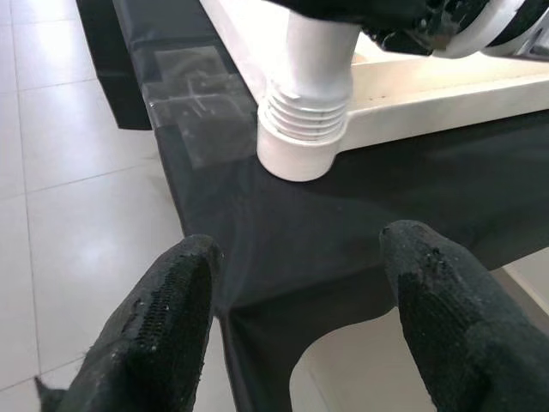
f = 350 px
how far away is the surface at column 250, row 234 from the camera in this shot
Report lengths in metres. It's roughly 0.235 metres from the lens.
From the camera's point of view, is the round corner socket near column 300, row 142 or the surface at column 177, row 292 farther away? Farther: the round corner socket near column 300, row 142
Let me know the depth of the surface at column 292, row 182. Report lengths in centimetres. Its depth is about 26.2 centimetres.
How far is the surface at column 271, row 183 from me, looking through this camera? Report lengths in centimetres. It's about 26.0 centimetres away.
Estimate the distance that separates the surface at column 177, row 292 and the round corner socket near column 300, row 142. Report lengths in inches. That's roughly 6.8 inches.
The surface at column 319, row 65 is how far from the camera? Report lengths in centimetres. Maybe 19.4 centimetres.
